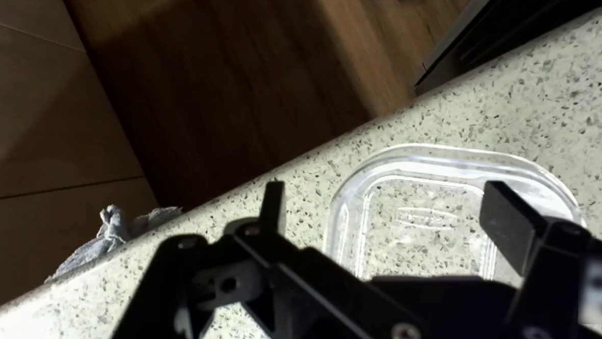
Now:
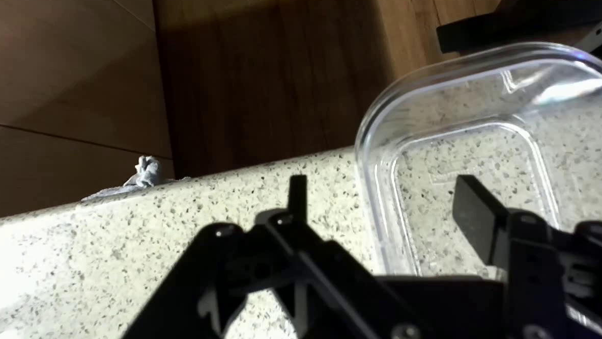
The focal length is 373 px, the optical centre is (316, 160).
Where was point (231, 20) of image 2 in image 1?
[160, 19]
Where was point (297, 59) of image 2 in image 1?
[238, 42]
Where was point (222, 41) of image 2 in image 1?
[157, 42]
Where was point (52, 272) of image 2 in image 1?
out of view
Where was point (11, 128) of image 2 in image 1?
out of view
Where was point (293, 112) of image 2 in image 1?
[250, 96]
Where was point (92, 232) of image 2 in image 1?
[74, 305]
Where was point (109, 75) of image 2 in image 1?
[52, 115]
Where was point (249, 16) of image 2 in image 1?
[176, 9]
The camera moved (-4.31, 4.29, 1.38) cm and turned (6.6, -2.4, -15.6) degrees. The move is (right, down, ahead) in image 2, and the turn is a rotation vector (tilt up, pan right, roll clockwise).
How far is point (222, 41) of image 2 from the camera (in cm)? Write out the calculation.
Same point in image 1: (157, 42)
Lens distortion: small
With the camera's turn undone = (157, 42) rotated by (-6.6, 2.4, 15.6) degrees = (210, 55)
Shift in y = 55 − 41 = 14 px
Pixels from centre = 55 − 160 = -105 px
Depth = (focal length × move down − pixels from centre × move ahead) / shift = (373 × 4.29 − (-105) × 1.38) / 14 = (1600.17 − (-144.9)) / 14 = 1745.07 / 14 = 124.6 cm
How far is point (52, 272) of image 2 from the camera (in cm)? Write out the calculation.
Same point in image 1: out of view, so can't triangulate
Estimated depth ≈ 29.7 cm
